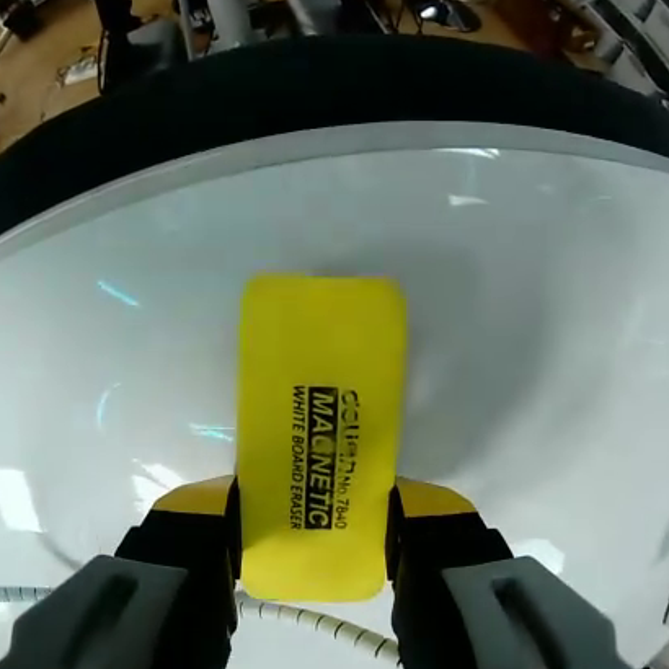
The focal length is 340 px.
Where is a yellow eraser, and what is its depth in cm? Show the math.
Pixel: (322, 340)
Edges: (236, 436), (396, 442)
Size in pixels = sqrt((396 - 236)**2 + (442 - 436)**2) = 160 px
Real size ~ 4.3 cm
Distance from the camera = focal length * real size / size in pixels = 340 * 4.3 / 160 = 9.1 cm
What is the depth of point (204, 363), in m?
0.125
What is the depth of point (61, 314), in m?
0.128
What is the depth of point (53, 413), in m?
0.125
